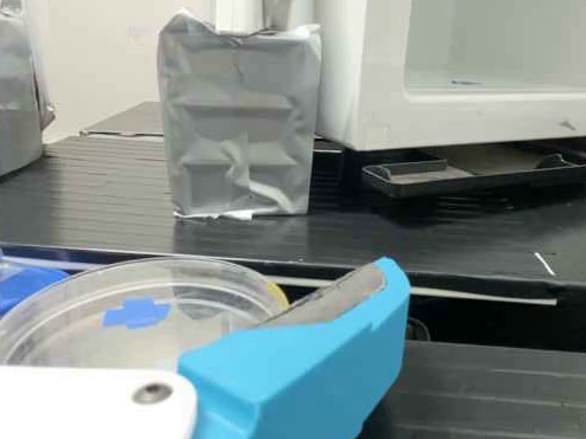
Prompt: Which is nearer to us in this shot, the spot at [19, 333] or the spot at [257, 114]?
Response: the spot at [19, 333]

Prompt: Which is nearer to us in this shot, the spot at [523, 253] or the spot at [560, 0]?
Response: the spot at [523, 253]

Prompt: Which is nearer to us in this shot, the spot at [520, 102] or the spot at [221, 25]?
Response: the spot at [221, 25]

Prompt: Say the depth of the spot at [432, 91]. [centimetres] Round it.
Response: roughly 37 centimeters

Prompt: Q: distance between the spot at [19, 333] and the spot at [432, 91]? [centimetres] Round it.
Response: roughly 30 centimeters

